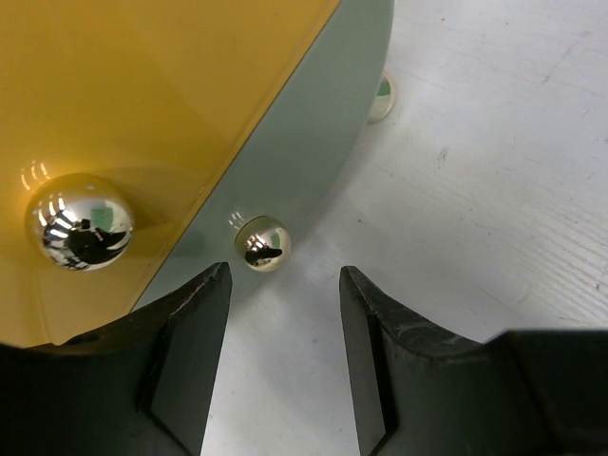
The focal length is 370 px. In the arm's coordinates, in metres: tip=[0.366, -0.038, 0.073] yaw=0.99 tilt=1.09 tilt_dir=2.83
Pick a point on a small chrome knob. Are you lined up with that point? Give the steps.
Small chrome knob: at (262, 242)
Where the gripper would land if it went straight down: (336, 276)
Offset right in the image ≈ -0.003 m
Offset up in the image ≈ 0.011 m
Image right, in the arm's axes = (cos(yaw), sin(yaw)) = (cos(0.99), sin(0.99)) = (0.549, 0.836)
Image up, in the arm's axes = (-sin(yaw), cos(yaw)) = (-0.836, 0.549)
Move = offset right · image right + offset up · image up = -0.003 · (0.549, 0.836) + 0.011 · (-0.836, 0.549) = (-0.011, 0.004) m
Target = tip + move = (0.366, -0.038) + (-0.011, 0.004) = (0.355, -0.034) m
Distance to move = √((-0.011)² + 0.004²) = 0.012 m
Lined up (within 0.02 m)? 0.012 < 0.02, so yes
